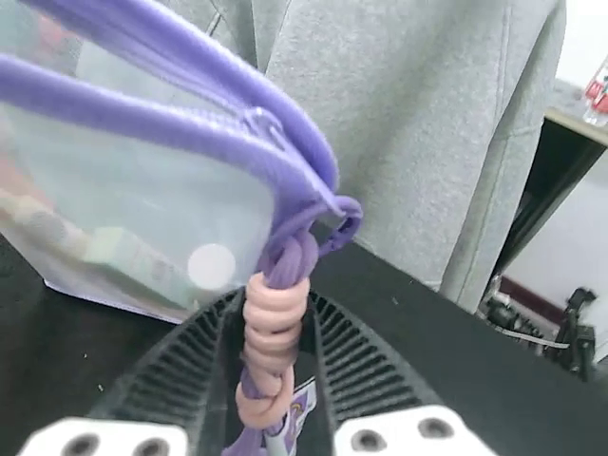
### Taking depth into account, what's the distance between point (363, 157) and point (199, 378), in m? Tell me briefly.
roughly 0.559m

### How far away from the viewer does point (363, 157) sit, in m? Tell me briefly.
Around 0.625m.

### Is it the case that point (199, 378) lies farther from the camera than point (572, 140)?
No.

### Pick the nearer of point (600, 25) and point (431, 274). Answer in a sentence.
It's point (431, 274).

